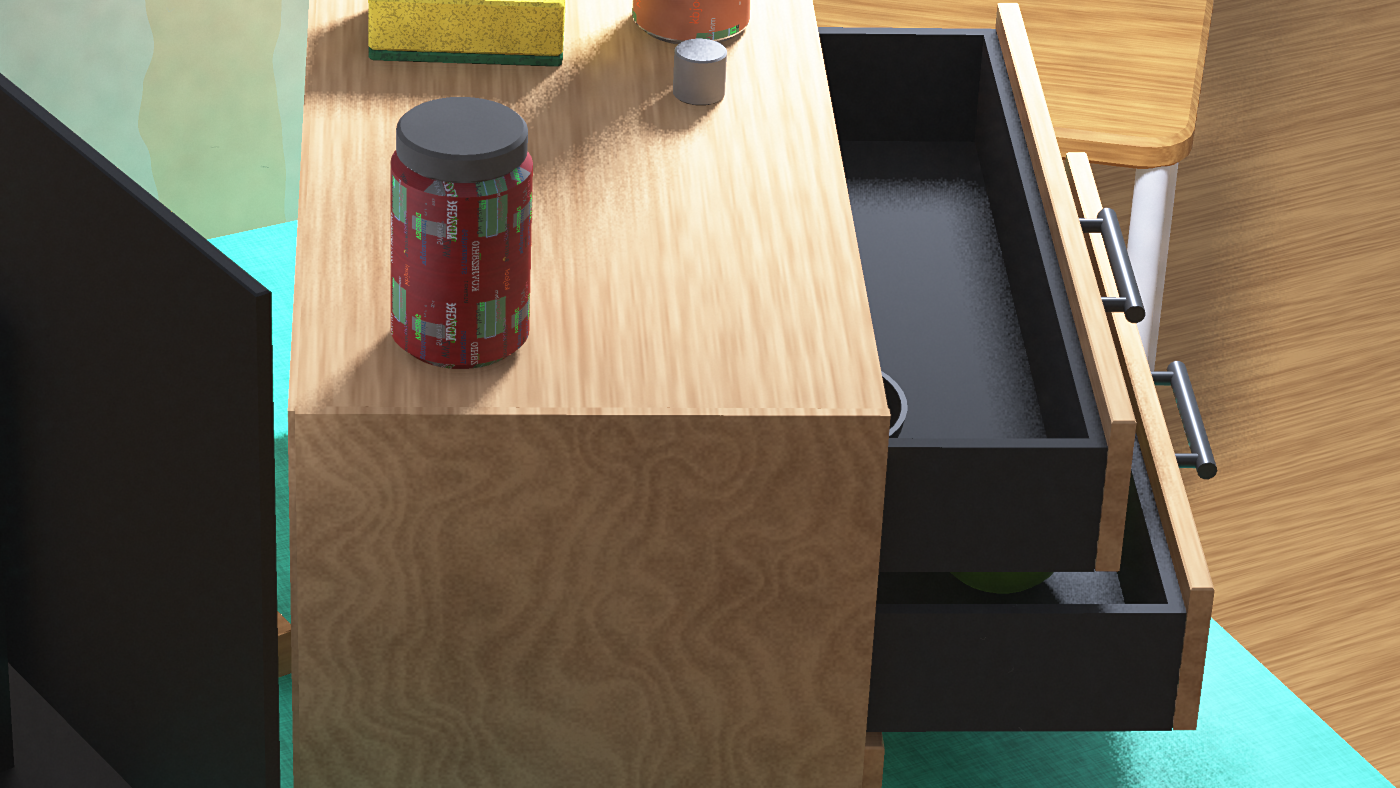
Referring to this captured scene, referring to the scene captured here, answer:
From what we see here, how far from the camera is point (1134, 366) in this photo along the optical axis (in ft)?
7.115

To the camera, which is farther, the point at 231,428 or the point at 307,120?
the point at 307,120

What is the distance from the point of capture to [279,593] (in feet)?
7.518

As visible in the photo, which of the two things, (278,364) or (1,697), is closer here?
(1,697)

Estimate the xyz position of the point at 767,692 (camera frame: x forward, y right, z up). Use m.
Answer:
(1.996, 0.033, -0.148)

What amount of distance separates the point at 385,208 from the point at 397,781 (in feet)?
0.964

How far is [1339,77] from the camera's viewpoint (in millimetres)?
4465

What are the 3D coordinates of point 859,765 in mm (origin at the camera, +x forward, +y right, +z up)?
(2024, 80, -186)

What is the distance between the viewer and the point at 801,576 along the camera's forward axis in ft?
6.433

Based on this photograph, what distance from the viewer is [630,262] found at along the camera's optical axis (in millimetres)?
2030

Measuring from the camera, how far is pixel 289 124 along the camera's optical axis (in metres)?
2.618

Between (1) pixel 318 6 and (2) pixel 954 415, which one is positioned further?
(1) pixel 318 6

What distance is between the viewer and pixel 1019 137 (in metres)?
2.213

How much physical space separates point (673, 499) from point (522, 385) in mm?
91

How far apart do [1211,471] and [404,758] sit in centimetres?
47.2

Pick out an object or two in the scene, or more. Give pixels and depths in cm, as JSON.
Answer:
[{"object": "jar", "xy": [460, 232], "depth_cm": 188.9}]

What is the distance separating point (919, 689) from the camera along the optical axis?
2.015 meters

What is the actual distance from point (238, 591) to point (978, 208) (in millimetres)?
610
